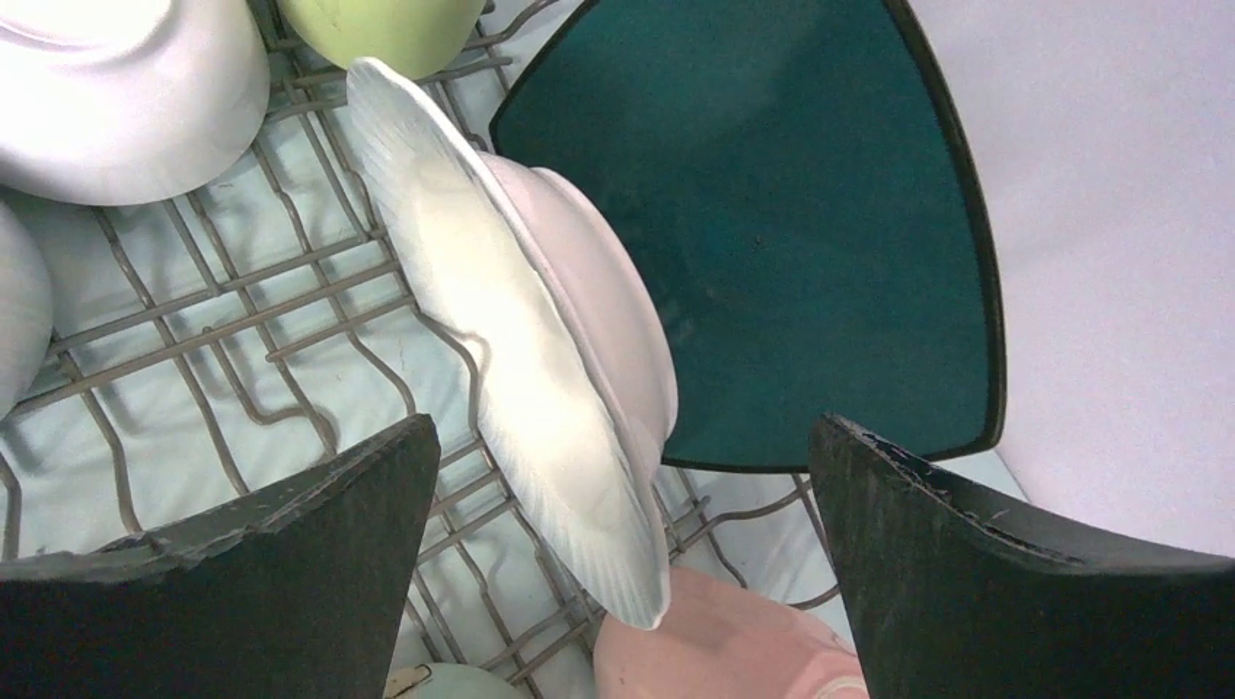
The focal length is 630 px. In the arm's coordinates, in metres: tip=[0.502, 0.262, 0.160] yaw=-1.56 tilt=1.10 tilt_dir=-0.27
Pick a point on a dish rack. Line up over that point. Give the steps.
Dish rack: pixel (533, 648)
Spot straight below the gripper: (619, 426)
Error right in the image ≈ 0.034 m (as if seen from straight overhead; perspective puts the point's pixel left of the landing spot)
Error up in the image ≈ -0.096 m
Image right, in the arm's axes = (cos(yaw), sin(yaw)) = (cos(-1.56), sin(-1.56)) = (0.011, -1.000)
Image up, in the arm's axes = (-sin(yaw), cos(yaw)) = (1.000, 0.011)
Move = error right · image right + error up · image up = 0.034 · (0.011, -1.000) + (-0.096) · (1.000, 0.011) = (-0.096, -0.035) m
Goal = tip + move = (0.502, 0.262) + (-0.096, -0.035) = (0.406, 0.227) m
Distance to move = √((-0.096)² + (-0.035)²) = 0.102 m
Lined up before the move (within 0.02 m)? 0.102 ≥ 0.02, so no
